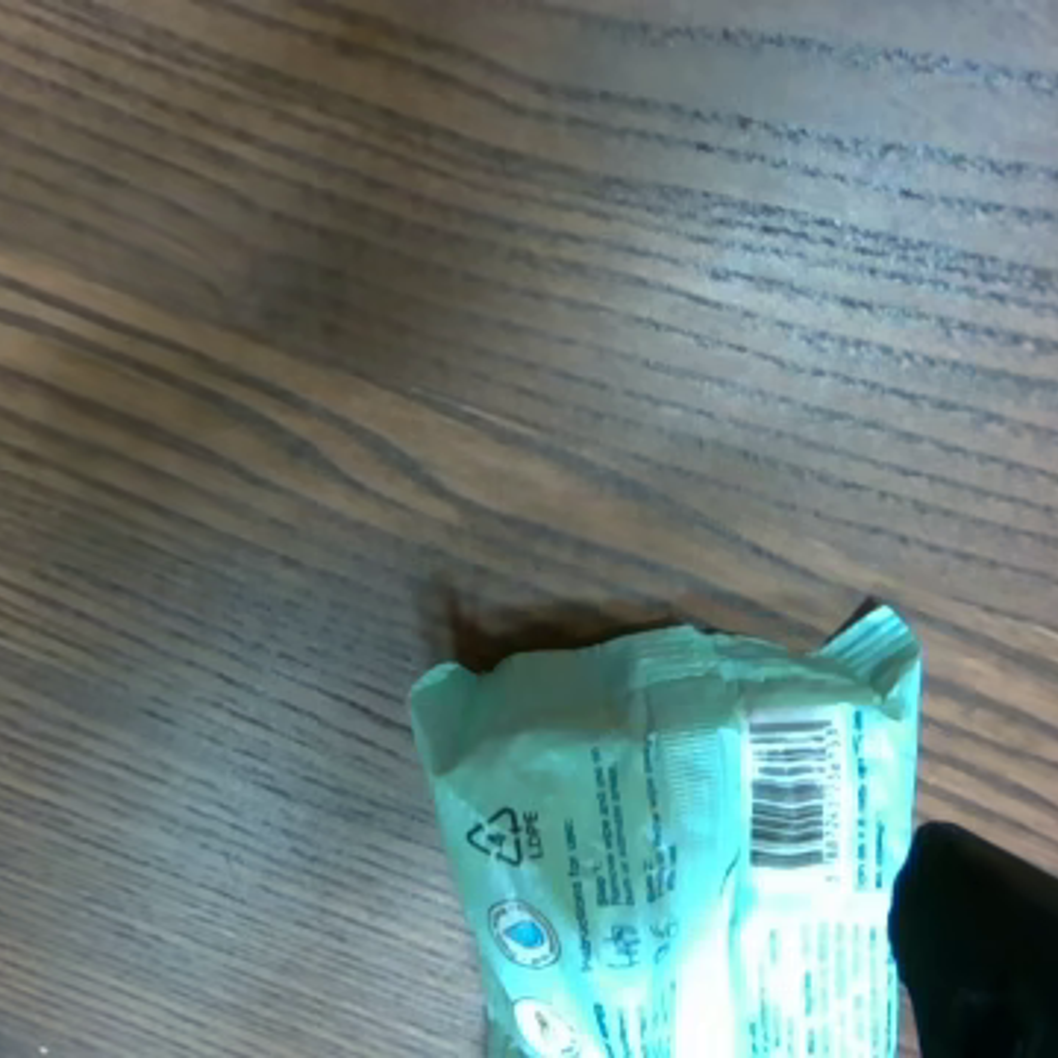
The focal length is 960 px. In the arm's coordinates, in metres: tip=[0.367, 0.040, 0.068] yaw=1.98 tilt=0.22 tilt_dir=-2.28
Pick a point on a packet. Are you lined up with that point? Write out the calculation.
Packet: at (668, 768)
Going straight down, the gripper lands at: (453, 612)
Gap right in the picture ≈ 0.036 m
Gap up in the picture ≈ -0.018 m
Picture right, in the arm's axes = (cos(yaw), sin(yaw)) = (cos(1.98), sin(1.98)) = (-0.398, 0.917)
Picture up, in the arm's axes = (-sin(yaw), cos(yaw)) = (-0.917, -0.398)
Move = gap right * picture right + gap up * picture up = 0.036 * (-0.398, 0.917) + (-0.018) * (-0.917, -0.398) = (0.002, 0.040) m
New position = tip + move = (0.367, 0.040) + (0.002, 0.040) = (0.369, 0.080) m
Length of the move = sqrt(0.002^2 + 0.040^2) = 0.040 m
Lined up (within 0.02 m)? 0.040 >= 0.02, so no
